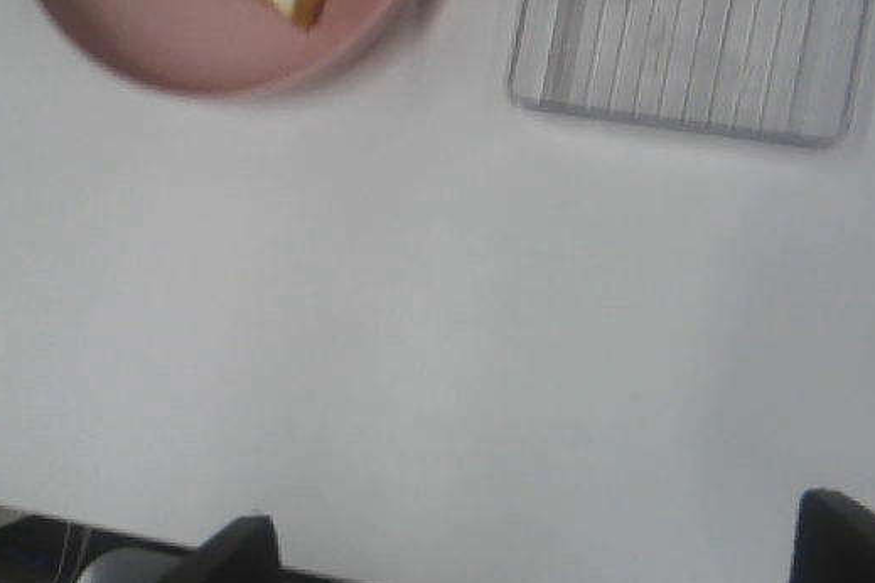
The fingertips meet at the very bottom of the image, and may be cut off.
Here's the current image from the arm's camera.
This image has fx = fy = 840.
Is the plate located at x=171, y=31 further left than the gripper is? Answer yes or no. Yes
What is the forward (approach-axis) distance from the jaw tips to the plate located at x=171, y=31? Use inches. 13.1in.
